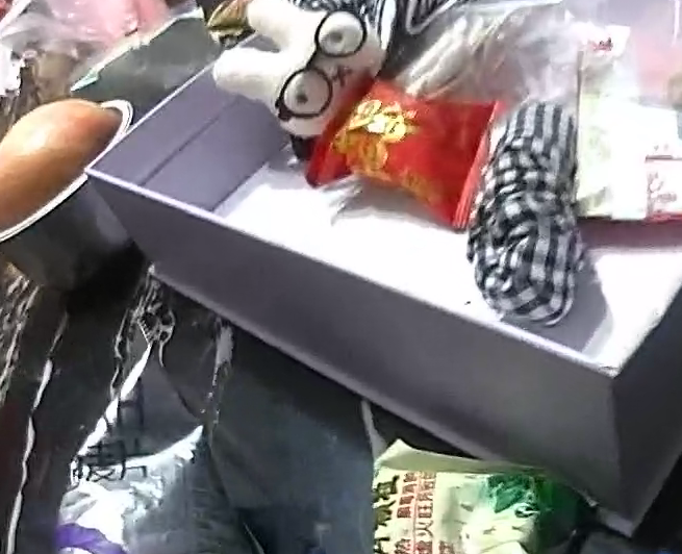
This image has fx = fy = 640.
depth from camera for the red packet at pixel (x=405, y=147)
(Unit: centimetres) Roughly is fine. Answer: about 21 cm
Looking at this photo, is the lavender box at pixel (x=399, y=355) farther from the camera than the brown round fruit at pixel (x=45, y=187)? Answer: no
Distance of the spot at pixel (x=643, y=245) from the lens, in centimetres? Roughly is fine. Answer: about 17 cm
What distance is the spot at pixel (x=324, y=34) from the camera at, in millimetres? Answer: about 231 mm
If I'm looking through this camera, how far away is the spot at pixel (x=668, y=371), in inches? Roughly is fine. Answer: about 4 in
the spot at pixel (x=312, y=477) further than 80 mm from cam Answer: yes
